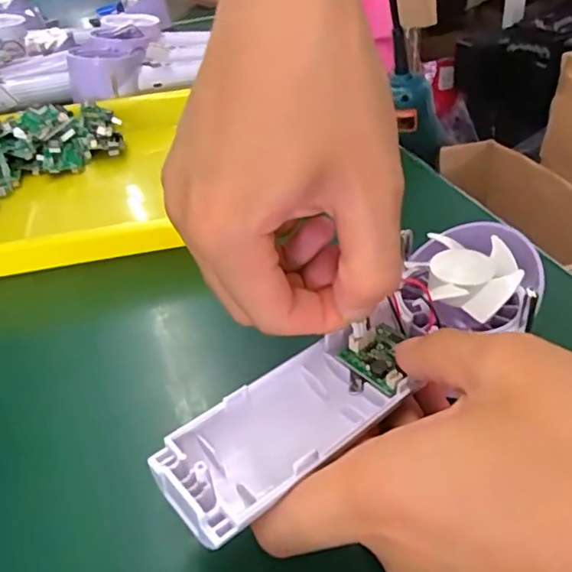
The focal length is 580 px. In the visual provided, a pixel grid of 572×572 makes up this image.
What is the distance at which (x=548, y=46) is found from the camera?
1249 mm

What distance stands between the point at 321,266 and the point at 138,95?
1.207ft

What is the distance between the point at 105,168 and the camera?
470 mm

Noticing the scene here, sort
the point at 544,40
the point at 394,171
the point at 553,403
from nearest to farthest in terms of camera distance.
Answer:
the point at 553,403 < the point at 394,171 < the point at 544,40

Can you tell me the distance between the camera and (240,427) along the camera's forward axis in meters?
0.210

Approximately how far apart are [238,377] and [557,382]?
0.465 feet

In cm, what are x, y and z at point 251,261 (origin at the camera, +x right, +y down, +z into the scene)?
(-1.1, -0.8, 19.0)

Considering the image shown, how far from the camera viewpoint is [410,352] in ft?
0.690

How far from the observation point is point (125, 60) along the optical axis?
1.731ft

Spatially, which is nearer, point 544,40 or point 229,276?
point 229,276

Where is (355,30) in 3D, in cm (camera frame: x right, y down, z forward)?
(2.1, -7.8, 17.8)

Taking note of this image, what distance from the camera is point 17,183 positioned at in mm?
446

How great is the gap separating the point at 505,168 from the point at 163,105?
0.756 meters

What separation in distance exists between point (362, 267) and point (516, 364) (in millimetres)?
58

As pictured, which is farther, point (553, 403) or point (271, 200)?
point (271, 200)

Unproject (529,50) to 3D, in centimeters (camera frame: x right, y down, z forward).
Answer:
(54.2, -52.3, 129.0)

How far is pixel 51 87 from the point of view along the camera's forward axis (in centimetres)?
58.6

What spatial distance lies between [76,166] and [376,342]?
330 mm

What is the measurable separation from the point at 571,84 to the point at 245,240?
1.137m

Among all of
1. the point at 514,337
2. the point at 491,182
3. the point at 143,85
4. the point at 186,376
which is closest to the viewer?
the point at 514,337

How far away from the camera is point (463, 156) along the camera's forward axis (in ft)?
3.643

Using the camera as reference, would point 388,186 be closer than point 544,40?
Yes

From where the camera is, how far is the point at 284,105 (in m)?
0.176
